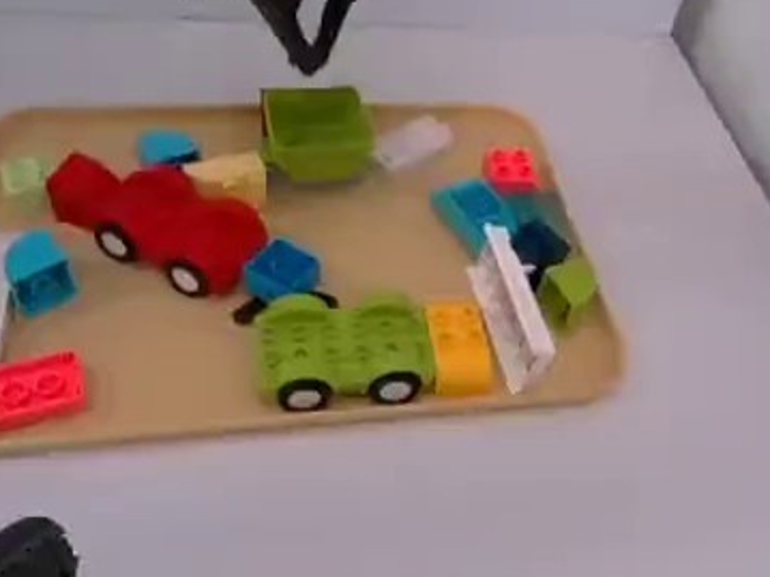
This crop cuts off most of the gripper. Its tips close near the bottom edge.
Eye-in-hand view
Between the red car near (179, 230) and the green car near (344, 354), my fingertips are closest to the green car.
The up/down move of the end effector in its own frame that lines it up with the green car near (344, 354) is 174 millimetres down.
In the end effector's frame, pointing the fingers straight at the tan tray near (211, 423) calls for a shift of 135 millimetres left and 195 millimetres down.
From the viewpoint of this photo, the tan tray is 432 millimetres away.
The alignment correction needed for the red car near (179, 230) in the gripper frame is 170 millimetres left and 127 millimetres down.
